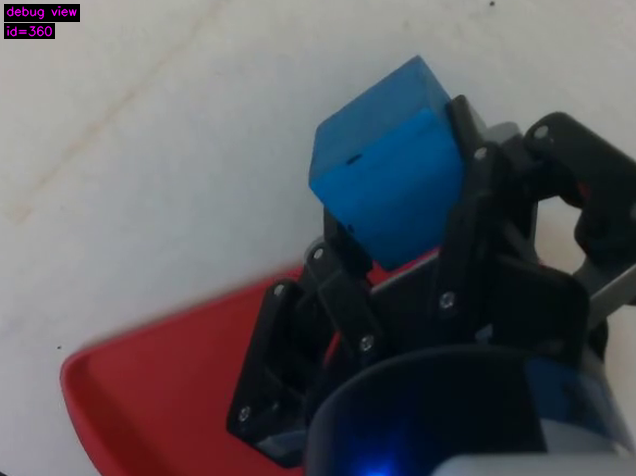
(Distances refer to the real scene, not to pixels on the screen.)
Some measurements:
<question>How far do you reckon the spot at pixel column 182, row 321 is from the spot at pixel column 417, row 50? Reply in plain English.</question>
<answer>Around 25.4 cm.</answer>
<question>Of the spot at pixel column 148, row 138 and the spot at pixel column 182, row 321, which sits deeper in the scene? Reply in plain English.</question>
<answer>The spot at pixel column 182, row 321, it's more distant.</answer>
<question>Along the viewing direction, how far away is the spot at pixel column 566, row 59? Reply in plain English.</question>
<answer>The spot at pixel column 566, row 59 sits about 37.9 cm away.</answer>
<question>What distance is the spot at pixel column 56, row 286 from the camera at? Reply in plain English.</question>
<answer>Roughly 48.1 cm from the viewpoint.</answer>
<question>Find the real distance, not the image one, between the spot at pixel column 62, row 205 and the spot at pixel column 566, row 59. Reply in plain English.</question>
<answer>32.8 cm</answer>
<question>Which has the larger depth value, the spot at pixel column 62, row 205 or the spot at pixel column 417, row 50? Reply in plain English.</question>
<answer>The more distant is the spot at pixel column 62, row 205.</answer>
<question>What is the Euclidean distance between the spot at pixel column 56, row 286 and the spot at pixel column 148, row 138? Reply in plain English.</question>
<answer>Around 14.3 cm.</answer>
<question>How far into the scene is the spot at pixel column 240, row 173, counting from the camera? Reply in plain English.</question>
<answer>I'd say 42.6 cm.</answer>
